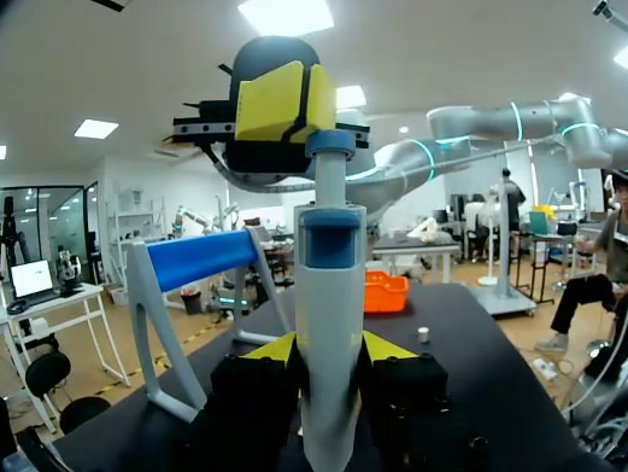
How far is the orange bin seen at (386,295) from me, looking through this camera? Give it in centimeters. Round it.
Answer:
67 centimeters
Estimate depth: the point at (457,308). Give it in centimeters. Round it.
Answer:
62 centimeters
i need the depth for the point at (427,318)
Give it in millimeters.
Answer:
600 millimeters
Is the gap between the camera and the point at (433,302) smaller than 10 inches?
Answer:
no
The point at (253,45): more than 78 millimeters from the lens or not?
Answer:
yes
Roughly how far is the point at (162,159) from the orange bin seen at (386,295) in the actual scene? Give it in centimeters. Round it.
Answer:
553 centimeters
